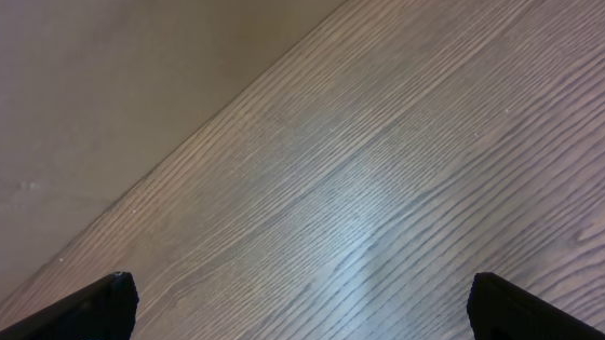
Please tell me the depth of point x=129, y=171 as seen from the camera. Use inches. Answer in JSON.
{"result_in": 18.3}
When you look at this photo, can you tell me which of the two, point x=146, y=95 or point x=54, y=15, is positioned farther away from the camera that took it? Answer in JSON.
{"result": "point x=146, y=95"}
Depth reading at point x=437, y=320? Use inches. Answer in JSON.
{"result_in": 14.1}
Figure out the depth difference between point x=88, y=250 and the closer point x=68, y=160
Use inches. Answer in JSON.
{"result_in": 4.5}
